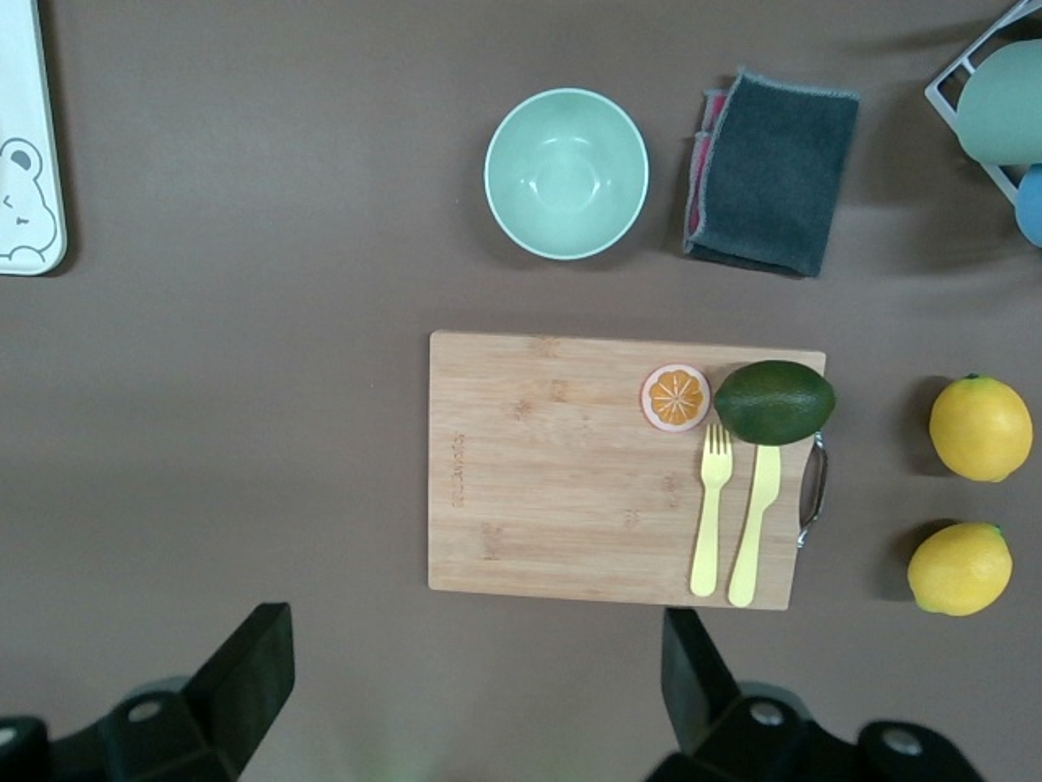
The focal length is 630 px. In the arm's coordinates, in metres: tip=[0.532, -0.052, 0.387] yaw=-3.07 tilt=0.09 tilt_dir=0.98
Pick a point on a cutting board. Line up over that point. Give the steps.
Cutting board: pixel (562, 497)
Spot straight below the gripper: (533, 380)
Offset right in the image ≈ 0.026 m
Offset up in the image ≈ -0.105 m
Image right, in the arm's axes = (cos(yaw), sin(yaw)) = (cos(-3.07), sin(-3.07)) = (-0.997, -0.072)
Image up, in the arm's axes = (-sin(yaw), cos(yaw)) = (0.072, -0.997)
Move = offset right × image right + offset up × image up = 0.026 × (-0.997, -0.072) + (-0.105) × (0.072, -0.997) = (-0.033, 0.103) m
Goal = tip + move = (0.532, -0.052) + (-0.033, 0.103) = (0.499, 0.051) m
Length of the move = √((-0.033)² + 0.103²) = 0.108 m
Lined up before moving (within 0.02 m)? 0.108 ≥ 0.02, so no
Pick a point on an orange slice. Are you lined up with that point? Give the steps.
Orange slice: pixel (674, 395)
Spot straight below the gripper: (533, 380)
Offset right in the image ≈ 0.118 m
Offset up in the image ≈ -0.012 m
Image right, in the arm's axes = (cos(yaw), sin(yaw)) = (cos(-3.07), sin(-3.07)) = (-0.997, -0.072)
Image up, in the arm's axes = (-sin(yaw), cos(yaw)) = (0.072, -0.997)
Move = offset right × image right + offset up × image up = 0.118 × (-0.997, -0.072) + (-0.012) × (0.072, -0.997) = (-0.119, 0.003) m
Goal = tip + move = (0.532, -0.052) + (-0.119, 0.003) = (0.413, -0.049) m
Length of the move = √((-0.119)² + 0.003²) = 0.119 m
Lined up (within 0.02 m)? 0.119 ≥ 0.02, so no
